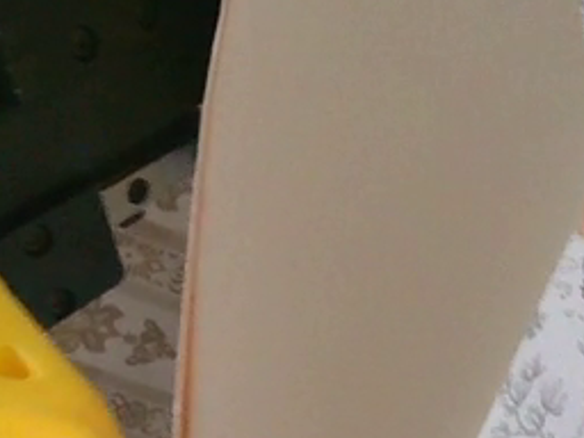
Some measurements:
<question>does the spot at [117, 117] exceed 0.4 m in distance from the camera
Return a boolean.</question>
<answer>false</answer>
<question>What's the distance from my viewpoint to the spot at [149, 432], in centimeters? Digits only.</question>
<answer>78.4</answer>
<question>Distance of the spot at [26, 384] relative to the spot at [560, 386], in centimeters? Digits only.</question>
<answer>40.2</answer>
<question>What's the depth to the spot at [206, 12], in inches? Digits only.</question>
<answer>7.3</answer>
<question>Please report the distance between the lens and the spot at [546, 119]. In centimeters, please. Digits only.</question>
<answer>16.1</answer>
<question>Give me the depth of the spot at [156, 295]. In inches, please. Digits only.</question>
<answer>28.9</answer>
